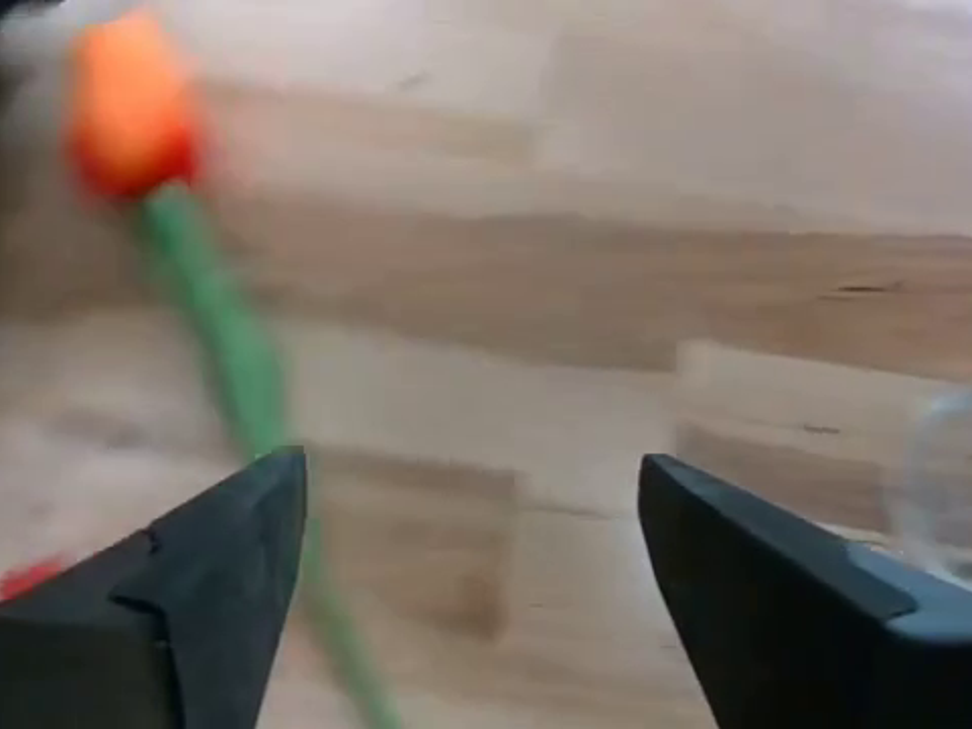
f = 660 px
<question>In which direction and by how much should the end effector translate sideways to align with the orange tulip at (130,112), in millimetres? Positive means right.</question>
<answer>-84</answer>
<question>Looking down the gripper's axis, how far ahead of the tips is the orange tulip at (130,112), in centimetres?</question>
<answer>8.1</answer>
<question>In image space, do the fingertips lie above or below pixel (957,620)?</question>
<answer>above</answer>
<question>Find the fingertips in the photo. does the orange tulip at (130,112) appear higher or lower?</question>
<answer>higher</answer>
